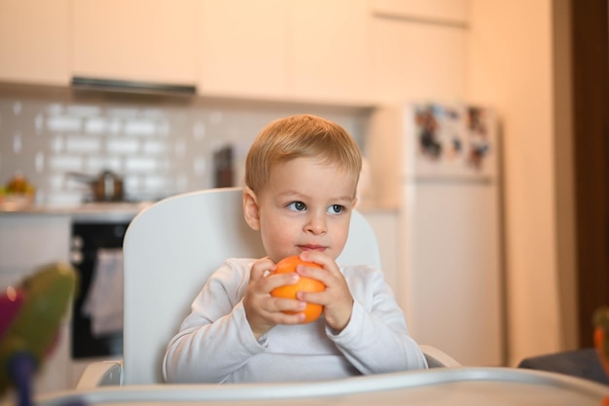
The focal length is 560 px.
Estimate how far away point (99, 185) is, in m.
3.02
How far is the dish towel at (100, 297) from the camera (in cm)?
252.0
